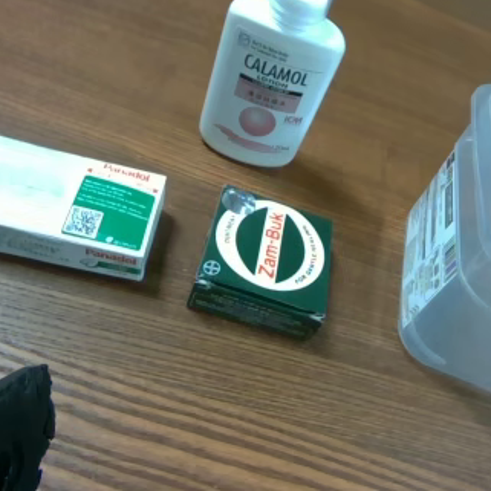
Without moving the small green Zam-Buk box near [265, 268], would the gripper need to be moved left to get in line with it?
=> yes
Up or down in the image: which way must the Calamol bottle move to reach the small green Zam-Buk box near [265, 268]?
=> down
